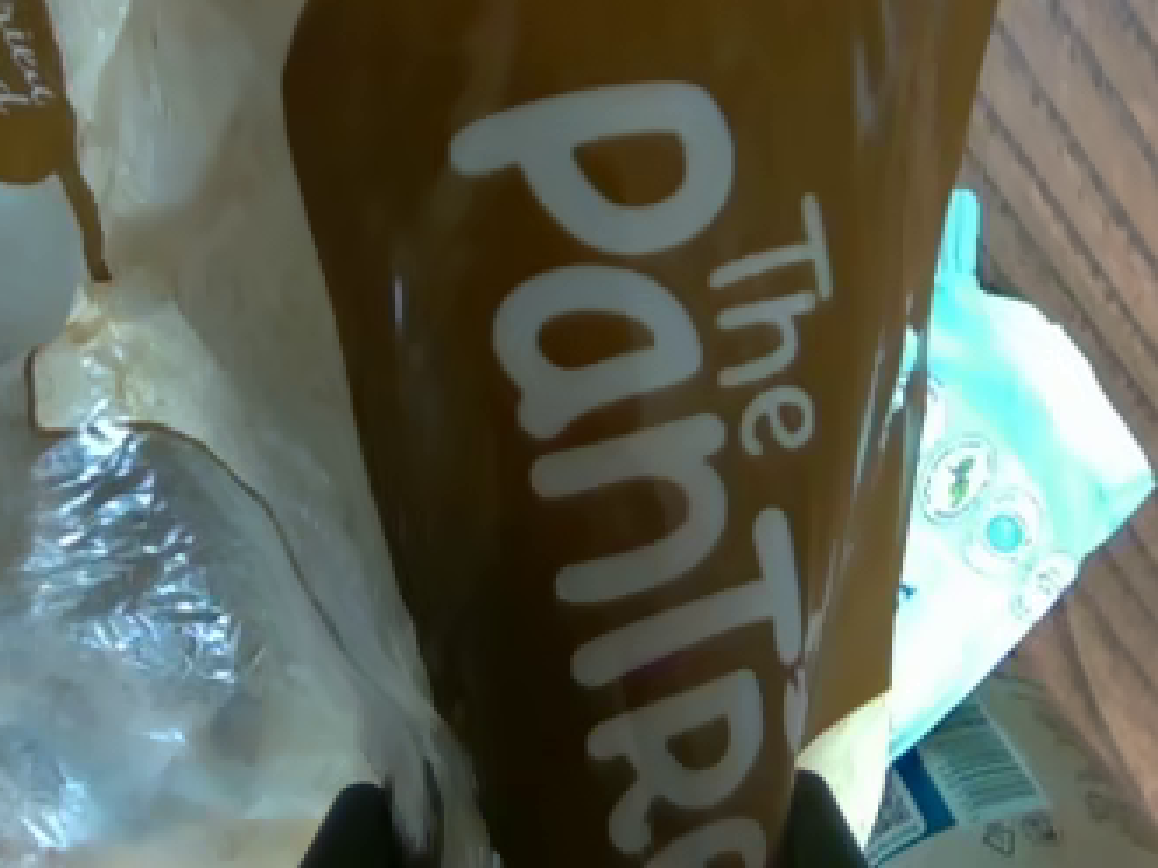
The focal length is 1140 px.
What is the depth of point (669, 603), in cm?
6.2
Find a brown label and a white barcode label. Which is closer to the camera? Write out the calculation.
Brown label: pixel (624, 103), depth ≈ 5.8 cm
White barcode label: pixel (981, 775), depth ≈ 18.4 cm
Compare the depths: 5.8 < 18.4
Closer to the camera: brown label
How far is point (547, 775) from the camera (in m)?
0.064
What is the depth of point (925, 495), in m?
0.168
